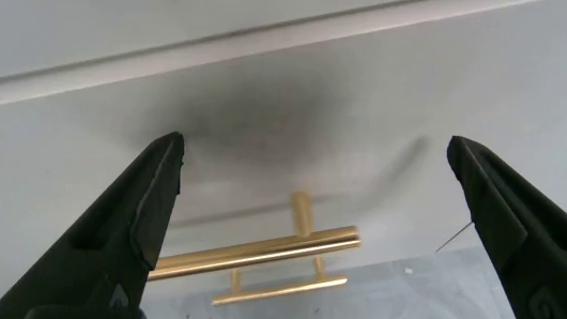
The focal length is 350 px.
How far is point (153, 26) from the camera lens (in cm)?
11.5

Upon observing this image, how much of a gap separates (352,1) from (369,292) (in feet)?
1.83

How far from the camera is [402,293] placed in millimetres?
577

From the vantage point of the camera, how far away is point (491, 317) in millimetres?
539

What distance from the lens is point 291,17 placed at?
0.402 feet

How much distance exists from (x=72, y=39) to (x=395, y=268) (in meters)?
0.59

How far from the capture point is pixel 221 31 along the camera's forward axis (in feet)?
0.40

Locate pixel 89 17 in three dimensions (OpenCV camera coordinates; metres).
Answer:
(-0.060, -0.044, 0.109)

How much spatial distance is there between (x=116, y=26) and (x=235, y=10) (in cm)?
3.9

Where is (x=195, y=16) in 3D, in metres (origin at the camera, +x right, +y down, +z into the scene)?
(-0.029, -0.047, 0.115)

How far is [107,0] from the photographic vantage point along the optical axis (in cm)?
10.5

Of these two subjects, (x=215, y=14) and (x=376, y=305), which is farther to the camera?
(x=376, y=305)

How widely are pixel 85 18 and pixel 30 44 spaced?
2.2 centimetres

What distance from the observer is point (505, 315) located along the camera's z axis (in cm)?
53.5

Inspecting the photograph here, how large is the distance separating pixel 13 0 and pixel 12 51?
21 mm

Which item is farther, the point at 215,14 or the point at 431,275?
the point at 431,275

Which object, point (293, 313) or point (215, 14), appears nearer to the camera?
point (215, 14)

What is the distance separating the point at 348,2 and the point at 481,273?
1.951ft

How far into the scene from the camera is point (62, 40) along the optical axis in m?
0.11

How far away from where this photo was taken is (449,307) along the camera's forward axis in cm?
55.5

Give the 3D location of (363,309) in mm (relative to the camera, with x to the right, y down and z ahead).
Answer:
(132, 248, 578)
